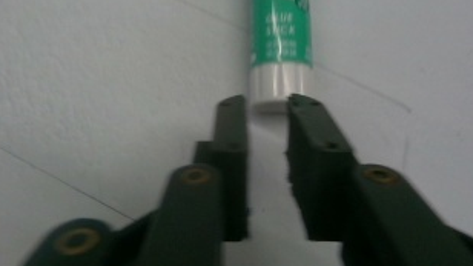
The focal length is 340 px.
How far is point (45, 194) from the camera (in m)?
0.136
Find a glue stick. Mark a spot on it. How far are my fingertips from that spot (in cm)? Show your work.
Where the fingertips would meet: pixel (263, 123), depth: about 11.2 cm
Glue stick: pixel (281, 49), depth: about 12.7 cm
Ahead = object depth - fingertip depth = 12.7 - 11.2 = 1.5 cm
Right of the fingertips: about 0.8 cm
Down from the fingertips: about -2.7 cm
Total distance = sqrt(ahead^2 + right^2 + down^2) = sqrt(1.5^2 + 0.8^2 + (-2.7)^2) = 3.2 cm
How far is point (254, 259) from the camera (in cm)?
13.3
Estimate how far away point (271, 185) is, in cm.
13.9
